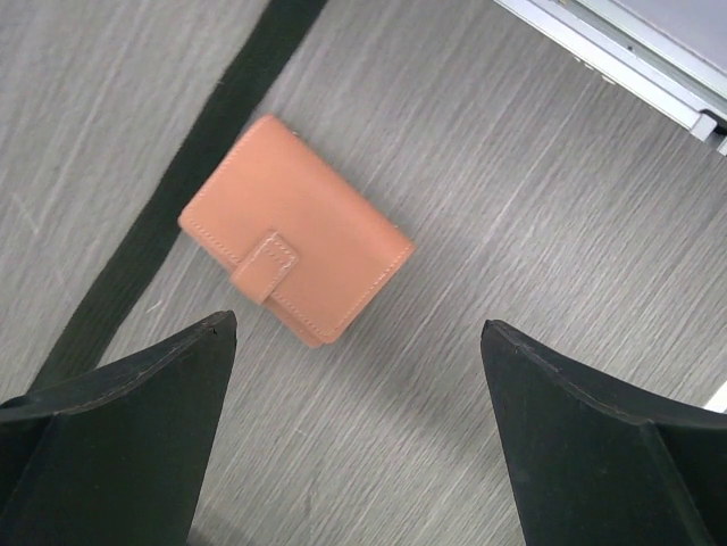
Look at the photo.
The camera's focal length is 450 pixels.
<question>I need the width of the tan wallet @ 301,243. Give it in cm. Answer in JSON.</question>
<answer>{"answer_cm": 10.3}</answer>
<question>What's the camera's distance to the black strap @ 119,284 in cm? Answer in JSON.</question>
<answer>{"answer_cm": 26.0}</answer>
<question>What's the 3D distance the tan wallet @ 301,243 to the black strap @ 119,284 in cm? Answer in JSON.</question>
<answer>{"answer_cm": 11.8}</answer>
